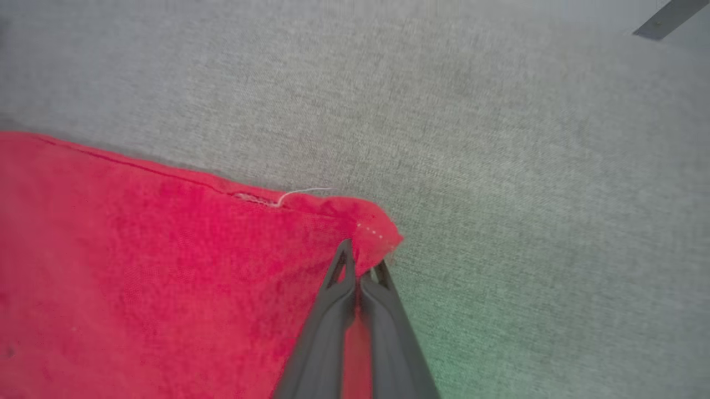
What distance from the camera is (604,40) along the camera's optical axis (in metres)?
0.138

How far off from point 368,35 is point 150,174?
13.1cm

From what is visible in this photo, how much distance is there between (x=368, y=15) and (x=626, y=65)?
0.453 feet

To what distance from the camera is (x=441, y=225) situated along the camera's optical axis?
4.75 inches

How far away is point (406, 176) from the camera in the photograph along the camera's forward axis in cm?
12.6

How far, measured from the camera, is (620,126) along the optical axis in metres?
0.124

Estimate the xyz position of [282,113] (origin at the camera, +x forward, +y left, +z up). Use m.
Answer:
(0.136, 0.036, 0.055)

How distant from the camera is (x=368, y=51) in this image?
0.468 ft

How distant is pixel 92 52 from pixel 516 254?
0.260 metres

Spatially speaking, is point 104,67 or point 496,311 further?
point 104,67

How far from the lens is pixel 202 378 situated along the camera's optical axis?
106 millimetres

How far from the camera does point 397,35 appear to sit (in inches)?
5.73

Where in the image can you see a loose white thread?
[288, 194]

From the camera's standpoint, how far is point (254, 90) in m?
0.141

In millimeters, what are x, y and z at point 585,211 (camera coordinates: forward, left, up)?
(118, -101, 5)

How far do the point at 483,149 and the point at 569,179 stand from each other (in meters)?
0.040

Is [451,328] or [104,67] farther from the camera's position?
[104,67]
